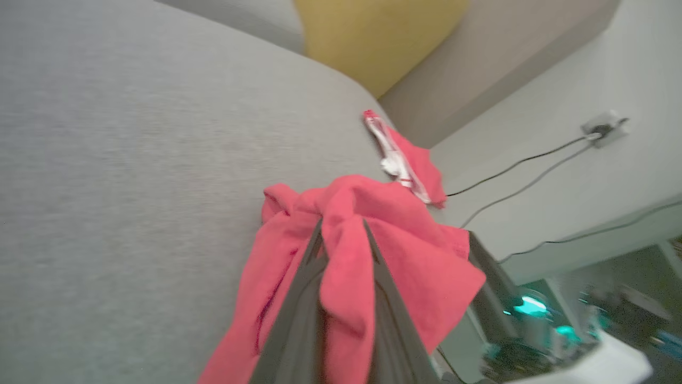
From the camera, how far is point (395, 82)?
2.727 feet

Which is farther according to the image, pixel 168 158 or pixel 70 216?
pixel 168 158

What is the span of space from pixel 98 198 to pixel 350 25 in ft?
2.046

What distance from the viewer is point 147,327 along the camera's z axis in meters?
0.129

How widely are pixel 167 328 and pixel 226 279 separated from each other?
0.042 m

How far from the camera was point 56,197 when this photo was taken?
125 mm

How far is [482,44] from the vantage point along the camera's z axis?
26.70 inches

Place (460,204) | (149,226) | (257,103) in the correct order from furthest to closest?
1. (460,204)
2. (257,103)
3. (149,226)

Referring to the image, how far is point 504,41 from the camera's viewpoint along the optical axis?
64.9 cm

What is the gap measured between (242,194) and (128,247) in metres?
0.086

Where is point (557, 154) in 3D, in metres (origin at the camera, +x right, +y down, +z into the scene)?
(0.648, -0.153, 0.767)

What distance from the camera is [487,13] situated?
0.655 meters

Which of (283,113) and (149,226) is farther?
(283,113)

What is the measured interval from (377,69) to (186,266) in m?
0.744

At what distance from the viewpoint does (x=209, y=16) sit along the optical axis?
42.9cm

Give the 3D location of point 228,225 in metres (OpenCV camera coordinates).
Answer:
(-0.082, 0.015, 0.189)

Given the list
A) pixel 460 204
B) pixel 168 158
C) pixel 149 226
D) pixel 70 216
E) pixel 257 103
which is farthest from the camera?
pixel 460 204

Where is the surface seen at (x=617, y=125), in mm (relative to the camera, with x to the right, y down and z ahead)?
(741, -214, 664)

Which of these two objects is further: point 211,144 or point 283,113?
point 283,113

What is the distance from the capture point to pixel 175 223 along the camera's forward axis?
0.162m

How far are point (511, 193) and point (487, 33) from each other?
0.485m

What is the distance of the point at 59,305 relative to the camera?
0.359 feet

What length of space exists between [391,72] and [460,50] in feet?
0.636
